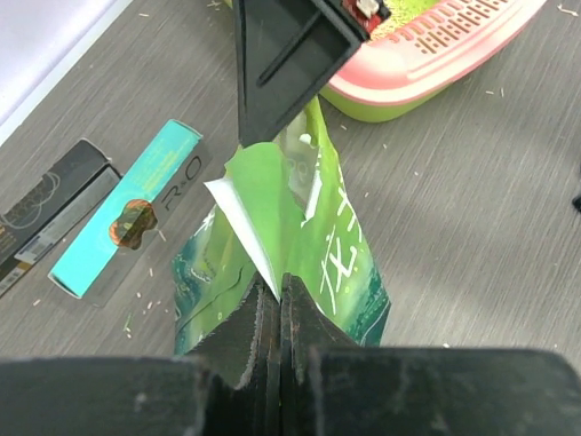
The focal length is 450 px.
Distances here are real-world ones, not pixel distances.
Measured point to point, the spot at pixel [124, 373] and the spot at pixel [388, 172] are 45.1 cm apart.
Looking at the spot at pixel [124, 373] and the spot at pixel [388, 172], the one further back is the spot at pixel [388, 172].
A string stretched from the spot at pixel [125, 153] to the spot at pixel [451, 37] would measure 34.8 cm.
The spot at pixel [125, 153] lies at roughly 48.8 cm from the camera.
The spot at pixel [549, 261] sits 42.6 cm from the camera.
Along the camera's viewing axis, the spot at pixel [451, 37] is 40.9 cm out.
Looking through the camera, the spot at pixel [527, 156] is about 46.7 cm away.
